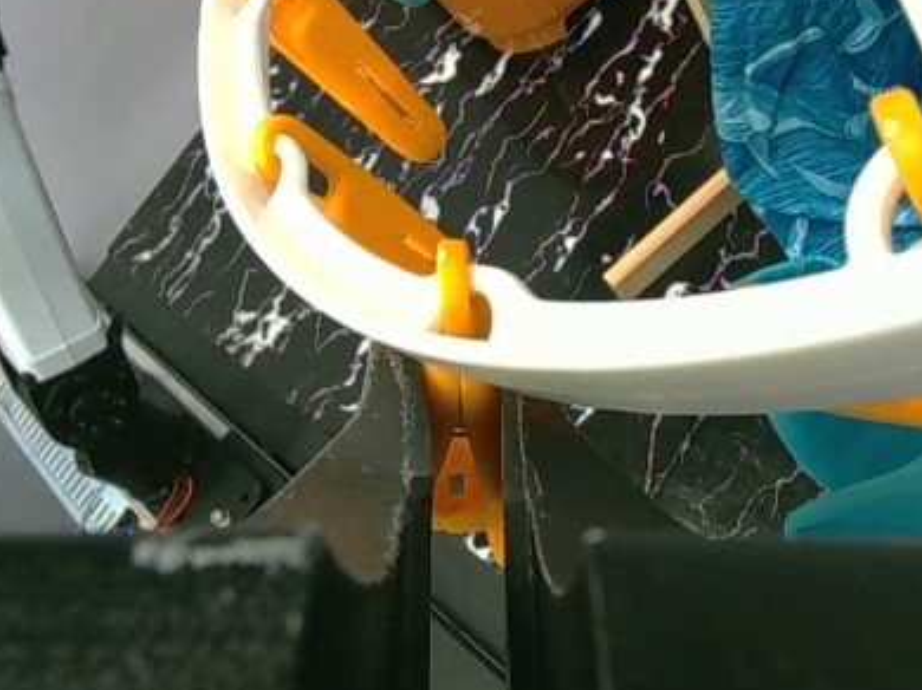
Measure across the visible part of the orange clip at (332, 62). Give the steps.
True size: about 1.7 cm
Edge pixels: (313, 80), (365, 32)
Apparent size = sqrt((365 - 313)^2 + (80 - 32)^2) = 71 px
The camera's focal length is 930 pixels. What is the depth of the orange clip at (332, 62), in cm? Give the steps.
Depth = focal length * true size / apparent size = 930 * 1.7 / 71 = 22.3 cm
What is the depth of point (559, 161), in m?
0.652
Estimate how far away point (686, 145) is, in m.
0.606
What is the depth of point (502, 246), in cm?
63.9
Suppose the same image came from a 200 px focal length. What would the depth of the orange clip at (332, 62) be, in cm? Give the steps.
Depth = focal length * true size / apparent size = 200 * 1.7 / 71 = 4.8 cm
